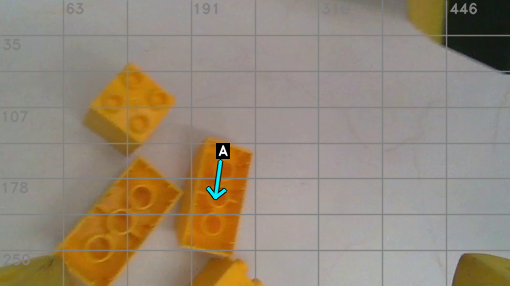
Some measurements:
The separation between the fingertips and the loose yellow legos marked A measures fourteen centimetres.
